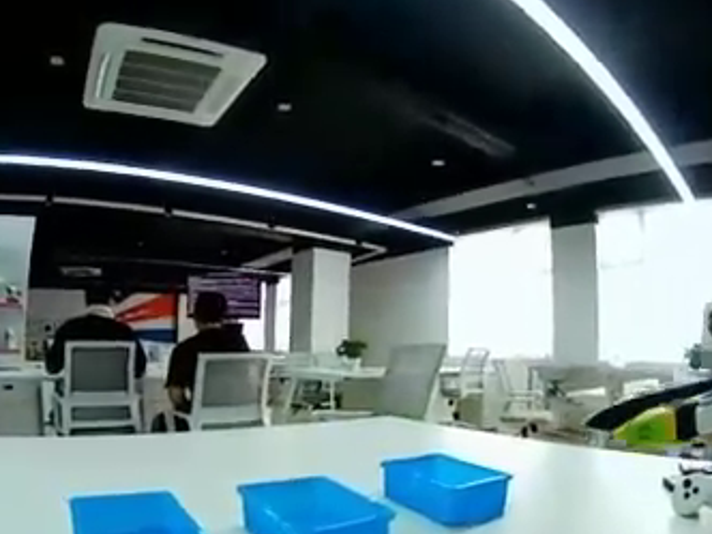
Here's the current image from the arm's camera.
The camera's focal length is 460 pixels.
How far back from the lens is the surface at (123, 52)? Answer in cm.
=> About 199.9 centimetres from the camera.
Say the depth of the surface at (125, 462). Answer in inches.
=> The camera is 28.1 inches from the surface at (125, 462).
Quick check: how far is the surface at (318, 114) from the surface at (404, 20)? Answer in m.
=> Around 1.180 metres, point to point.
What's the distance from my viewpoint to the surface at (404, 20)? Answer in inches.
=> Estimated at 90.0 inches.
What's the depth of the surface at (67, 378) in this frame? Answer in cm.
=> 214.3 centimetres.
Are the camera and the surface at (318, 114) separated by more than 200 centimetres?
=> yep
